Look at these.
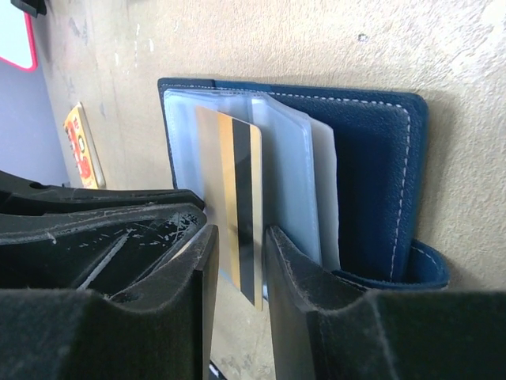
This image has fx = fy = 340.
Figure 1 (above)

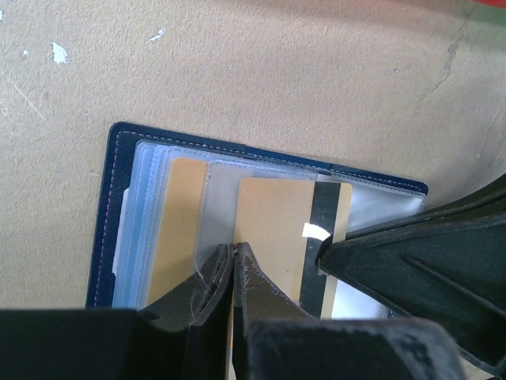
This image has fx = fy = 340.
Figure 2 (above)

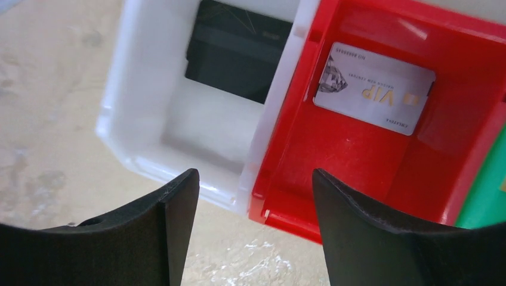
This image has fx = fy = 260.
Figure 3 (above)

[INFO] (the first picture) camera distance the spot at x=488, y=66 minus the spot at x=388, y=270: -3 centimeters
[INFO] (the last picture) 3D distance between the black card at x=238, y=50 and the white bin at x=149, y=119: 10 centimeters
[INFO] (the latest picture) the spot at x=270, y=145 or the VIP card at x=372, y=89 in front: The spot at x=270, y=145
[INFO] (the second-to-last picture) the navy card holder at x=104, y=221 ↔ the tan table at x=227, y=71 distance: 8 centimeters
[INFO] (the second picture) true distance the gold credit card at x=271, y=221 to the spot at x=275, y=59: 7 centimeters
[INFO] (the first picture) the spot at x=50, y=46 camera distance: 47 centimeters
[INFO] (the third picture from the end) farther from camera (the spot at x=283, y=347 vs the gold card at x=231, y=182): The gold card at x=231, y=182
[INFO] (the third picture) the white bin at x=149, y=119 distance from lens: 22 centimeters
